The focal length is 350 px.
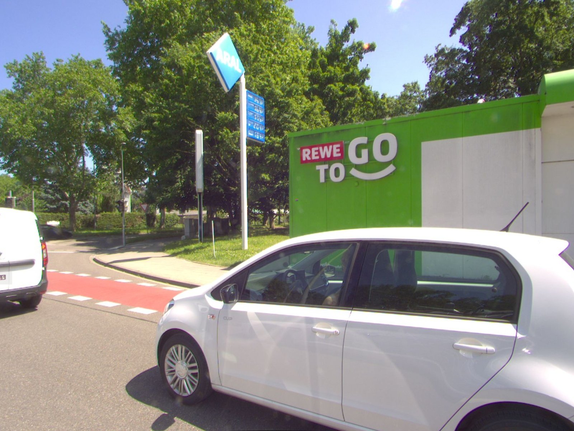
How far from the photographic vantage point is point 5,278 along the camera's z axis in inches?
215

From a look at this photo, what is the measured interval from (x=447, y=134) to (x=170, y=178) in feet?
57.9

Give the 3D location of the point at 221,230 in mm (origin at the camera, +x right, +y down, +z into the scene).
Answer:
(-5391, 1172, 28821)

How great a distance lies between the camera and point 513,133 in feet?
25.2

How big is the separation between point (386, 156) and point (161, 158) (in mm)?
16808

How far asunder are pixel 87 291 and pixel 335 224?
20.7 ft

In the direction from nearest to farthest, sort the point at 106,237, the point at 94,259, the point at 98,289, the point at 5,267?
the point at 5,267 → the point at 98,289 → the point at 94,259 → the point at 106,237

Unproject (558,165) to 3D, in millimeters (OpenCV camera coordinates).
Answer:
(5541, -979, 7486)

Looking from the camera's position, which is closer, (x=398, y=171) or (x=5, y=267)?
(x=5, y=267)

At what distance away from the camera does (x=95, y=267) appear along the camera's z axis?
40.5 feet

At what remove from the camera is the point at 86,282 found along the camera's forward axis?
881 cm

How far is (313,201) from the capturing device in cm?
998

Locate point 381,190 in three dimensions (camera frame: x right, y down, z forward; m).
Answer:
(2.36, -0.60, 9.00)

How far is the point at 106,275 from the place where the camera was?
401 inches

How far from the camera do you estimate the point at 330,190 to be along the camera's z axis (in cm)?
970

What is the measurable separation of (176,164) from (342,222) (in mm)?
19208

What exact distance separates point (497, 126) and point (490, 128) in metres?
0.12

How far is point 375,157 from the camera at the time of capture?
8.98 meters

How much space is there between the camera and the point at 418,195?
8.59m

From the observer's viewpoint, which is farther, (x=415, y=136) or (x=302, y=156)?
(x=302, y=156)

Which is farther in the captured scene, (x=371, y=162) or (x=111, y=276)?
(x=111, y=276)

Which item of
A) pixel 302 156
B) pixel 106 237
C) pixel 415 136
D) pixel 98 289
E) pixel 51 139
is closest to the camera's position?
pixel 98 289

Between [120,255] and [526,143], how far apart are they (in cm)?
1519
